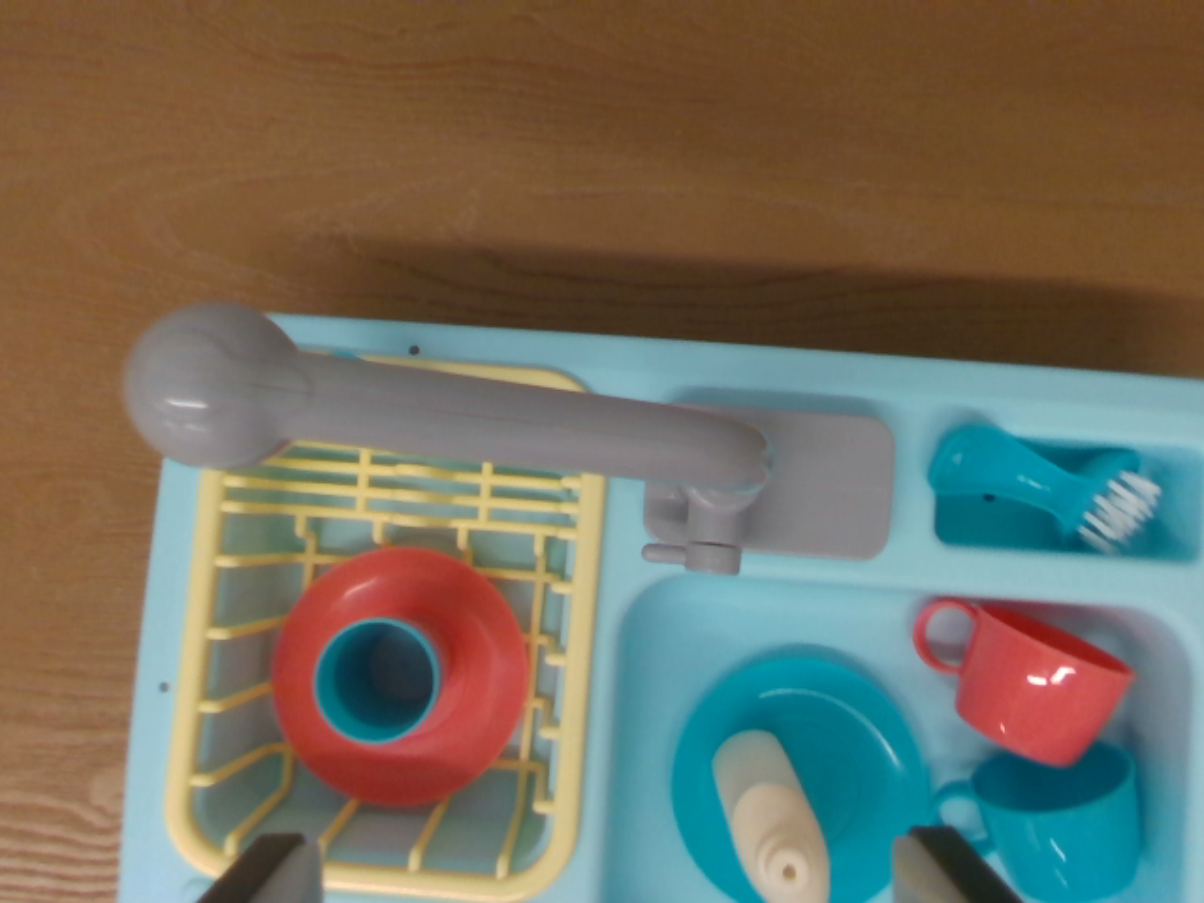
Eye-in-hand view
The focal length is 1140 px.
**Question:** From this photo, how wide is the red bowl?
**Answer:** I'd estimate 9.7 cm.

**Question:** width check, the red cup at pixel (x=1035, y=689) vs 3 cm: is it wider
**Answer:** yes

